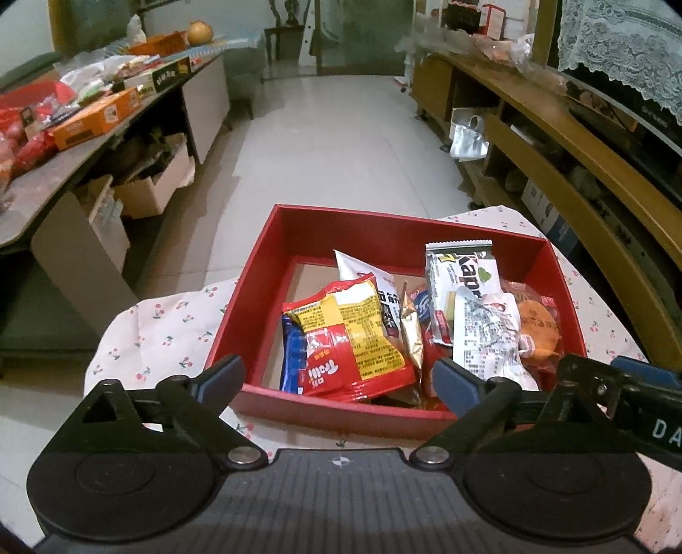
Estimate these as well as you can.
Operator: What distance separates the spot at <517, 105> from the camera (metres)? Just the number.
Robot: 0.488
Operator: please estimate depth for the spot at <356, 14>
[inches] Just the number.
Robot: 66.2
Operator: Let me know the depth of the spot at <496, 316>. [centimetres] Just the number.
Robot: 20.0
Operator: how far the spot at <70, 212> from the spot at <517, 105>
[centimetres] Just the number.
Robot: 77.9
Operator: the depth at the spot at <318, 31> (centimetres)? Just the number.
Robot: 181.3
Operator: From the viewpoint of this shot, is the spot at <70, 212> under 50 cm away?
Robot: yes
